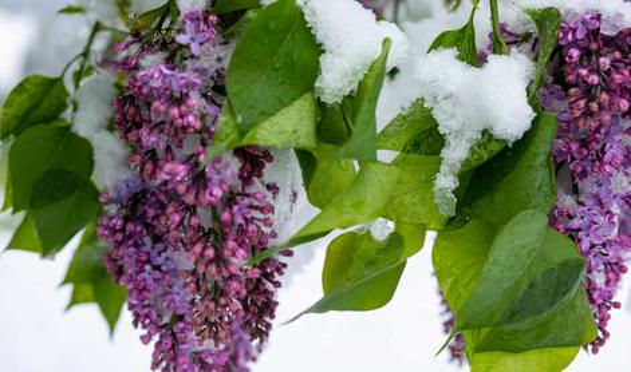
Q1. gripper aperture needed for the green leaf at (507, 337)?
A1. 5 centimeters

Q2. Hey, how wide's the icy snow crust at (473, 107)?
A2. 4 centimeters

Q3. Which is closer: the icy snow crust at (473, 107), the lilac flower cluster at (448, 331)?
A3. the icy snow crust

